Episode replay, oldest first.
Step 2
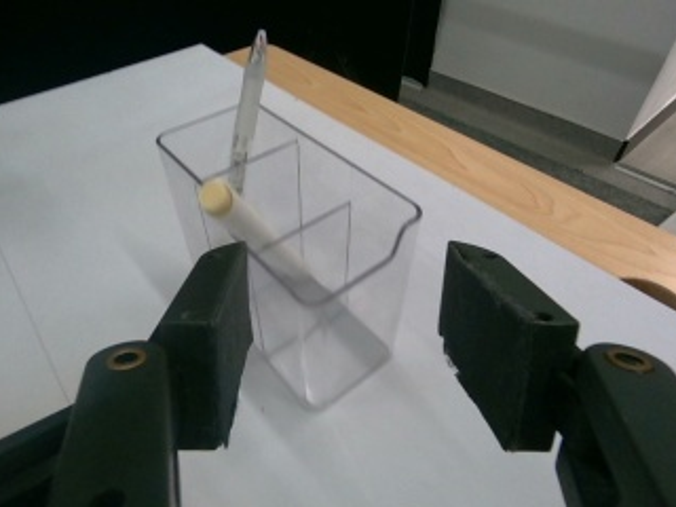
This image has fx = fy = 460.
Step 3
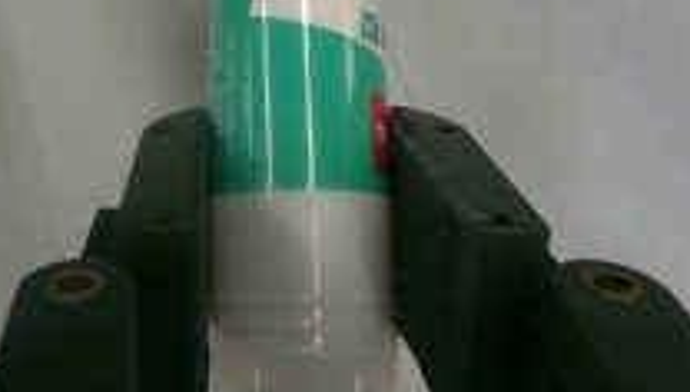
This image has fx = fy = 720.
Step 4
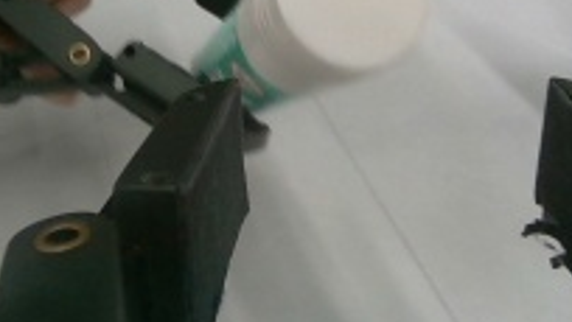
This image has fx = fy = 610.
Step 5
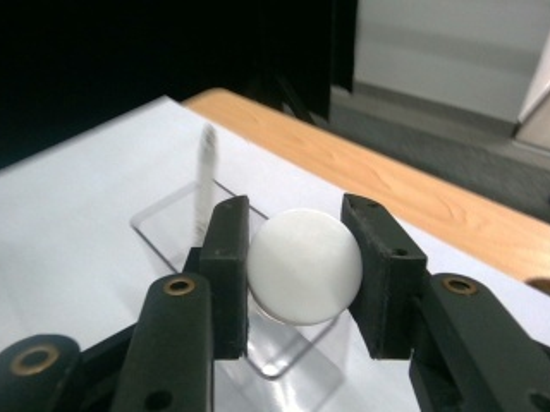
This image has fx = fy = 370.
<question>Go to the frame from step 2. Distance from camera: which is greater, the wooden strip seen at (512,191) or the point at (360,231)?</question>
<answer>the wooden strip seen at (512,191)</answer>
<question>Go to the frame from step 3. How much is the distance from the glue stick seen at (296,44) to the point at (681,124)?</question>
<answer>11.2 centimetres</answer>
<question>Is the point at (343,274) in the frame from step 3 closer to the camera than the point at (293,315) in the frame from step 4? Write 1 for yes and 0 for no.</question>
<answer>1</answer>
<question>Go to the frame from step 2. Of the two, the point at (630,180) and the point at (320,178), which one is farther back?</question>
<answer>the point at (630,180)</answer>
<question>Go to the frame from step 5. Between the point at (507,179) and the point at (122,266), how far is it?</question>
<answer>141.7 centimetres</answer>
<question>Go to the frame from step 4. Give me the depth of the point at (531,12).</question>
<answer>25.9 centimetres</answer>
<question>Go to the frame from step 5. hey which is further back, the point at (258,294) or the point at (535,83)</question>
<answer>the point at (535,83)</answer>
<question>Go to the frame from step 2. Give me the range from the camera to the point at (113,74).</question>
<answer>49.9 centimetres</answer>
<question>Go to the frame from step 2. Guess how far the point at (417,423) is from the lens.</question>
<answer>22.6 centimetres</answer>
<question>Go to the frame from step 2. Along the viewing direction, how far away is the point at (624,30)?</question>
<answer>136.6 centimetres</answer>
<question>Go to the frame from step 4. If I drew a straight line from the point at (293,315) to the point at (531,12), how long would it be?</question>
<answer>16.7 centimetres</answer>
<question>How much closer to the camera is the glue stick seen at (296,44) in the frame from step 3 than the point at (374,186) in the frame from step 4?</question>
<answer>14.7 centimetres</answer>
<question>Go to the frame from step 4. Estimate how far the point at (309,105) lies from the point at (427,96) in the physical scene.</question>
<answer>5.1 centimetres</answer>
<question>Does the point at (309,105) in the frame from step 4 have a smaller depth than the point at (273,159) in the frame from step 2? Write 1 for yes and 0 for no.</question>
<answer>0</answer>
